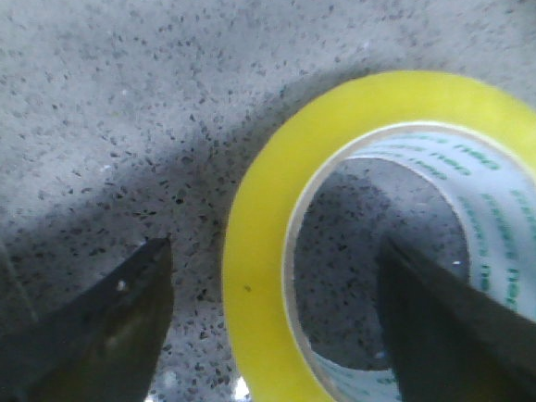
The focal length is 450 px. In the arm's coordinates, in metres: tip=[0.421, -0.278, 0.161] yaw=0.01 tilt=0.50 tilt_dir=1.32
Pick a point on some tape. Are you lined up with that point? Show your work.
Tape: pixel (492, 157)
Spot straight below the gripper: (272, 290)
Gap right in the picture ≈ 0.061 m
Gap up in the picture ≈ 0.037 m
Picture right, in the arm's axes = (cos(yaw), sin(yaw)) = (cos(0.01), sin(0.01)) = (1.000, 0.010)
Picture up, in the arm's axes = (-sin(yaw), cos(yaw)) = (-0.010, 1.000)
Move = gap right * picture right + gap up * picture up = 0.061 * (1.000, 0.010) + 0.037 * (-0.010, 1.000) = (0.061, 0.038) m
New position = tip + move = (0.421, -0.278) + (0.061, 0.038) = (0.482, -0.240) m
Length of the move = sqrt(0.061^2 + 0.038^2) = 0.072 m
Lined up (within 0.02 m)? 0.072 >= 0.02, so no
